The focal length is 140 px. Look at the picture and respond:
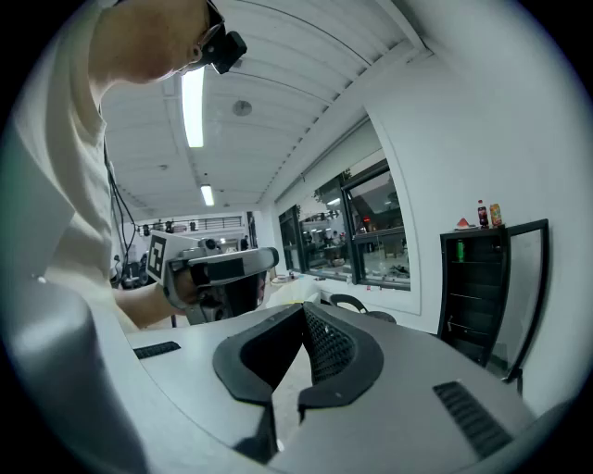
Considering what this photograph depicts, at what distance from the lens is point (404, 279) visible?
4.741 ft

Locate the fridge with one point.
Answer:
(481, 287)

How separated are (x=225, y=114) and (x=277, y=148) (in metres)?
1.107

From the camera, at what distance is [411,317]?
1.052 m

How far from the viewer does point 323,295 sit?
2.150 meters

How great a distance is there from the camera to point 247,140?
6.306ft

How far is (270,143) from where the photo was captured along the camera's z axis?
6.961ft

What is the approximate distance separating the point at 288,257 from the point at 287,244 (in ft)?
1.196

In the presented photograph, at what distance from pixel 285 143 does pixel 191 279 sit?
268.7cm

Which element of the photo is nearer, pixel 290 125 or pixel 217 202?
pixel 290 125

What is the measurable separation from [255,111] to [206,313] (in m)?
2.227

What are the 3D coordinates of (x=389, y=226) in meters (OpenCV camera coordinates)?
(1.014, -0.111, 1.525)

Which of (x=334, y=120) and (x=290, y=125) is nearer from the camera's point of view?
(x=334, y=120)

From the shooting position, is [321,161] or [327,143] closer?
[327,143]

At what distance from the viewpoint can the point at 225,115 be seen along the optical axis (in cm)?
135.1

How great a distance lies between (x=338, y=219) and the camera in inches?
86.00

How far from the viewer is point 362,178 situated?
1679 millimetres

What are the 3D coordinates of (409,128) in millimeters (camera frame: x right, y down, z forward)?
(942, -967, 901)
